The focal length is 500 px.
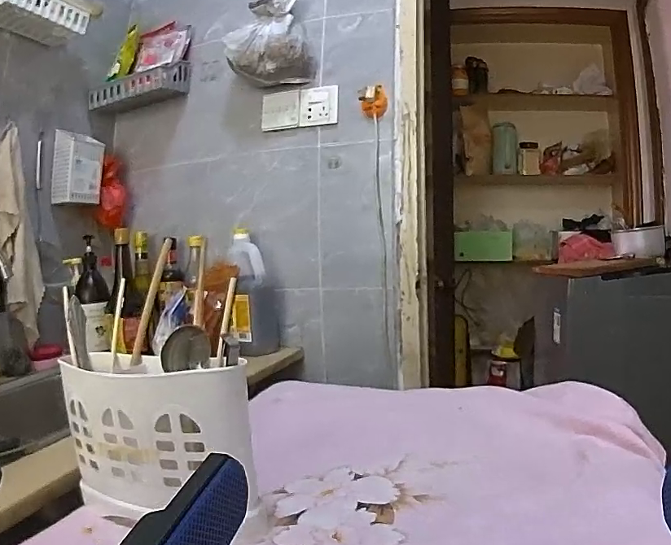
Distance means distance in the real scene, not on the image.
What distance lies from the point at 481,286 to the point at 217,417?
2.00 m

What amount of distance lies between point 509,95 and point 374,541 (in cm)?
219.2

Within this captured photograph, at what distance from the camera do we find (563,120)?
6.887ft

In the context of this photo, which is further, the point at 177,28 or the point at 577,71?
the point at 577,71

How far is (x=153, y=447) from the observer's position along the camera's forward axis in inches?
12.91

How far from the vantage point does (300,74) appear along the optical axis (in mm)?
1008

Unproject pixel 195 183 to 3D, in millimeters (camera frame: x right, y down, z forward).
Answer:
(-333, -207, 1129)

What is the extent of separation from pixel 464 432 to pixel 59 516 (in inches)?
17.32

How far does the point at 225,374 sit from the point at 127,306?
2.387 feet

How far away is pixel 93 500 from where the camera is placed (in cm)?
36.1

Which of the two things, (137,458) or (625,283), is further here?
(625,283)

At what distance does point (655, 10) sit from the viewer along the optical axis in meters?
1.54

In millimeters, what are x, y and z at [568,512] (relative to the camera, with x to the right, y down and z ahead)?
(167, 179, 311)

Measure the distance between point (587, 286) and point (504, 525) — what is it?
3.435 feet

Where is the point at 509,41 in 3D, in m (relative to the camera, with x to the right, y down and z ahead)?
(0.792, -1.156, 2.172)

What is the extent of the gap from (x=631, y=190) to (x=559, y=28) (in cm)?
86.4

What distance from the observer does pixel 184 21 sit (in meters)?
1.14

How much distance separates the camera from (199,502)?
0.09 meters

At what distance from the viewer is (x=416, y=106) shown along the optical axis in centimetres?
98.4

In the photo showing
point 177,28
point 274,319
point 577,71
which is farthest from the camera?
point 577,71

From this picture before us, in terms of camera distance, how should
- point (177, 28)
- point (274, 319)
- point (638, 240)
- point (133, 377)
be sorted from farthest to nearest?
point (638, 240)
point (177, 28)
point (274, 319)
point (133, 377)

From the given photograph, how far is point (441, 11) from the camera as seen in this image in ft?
5.81

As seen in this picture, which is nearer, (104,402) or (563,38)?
(104,402)
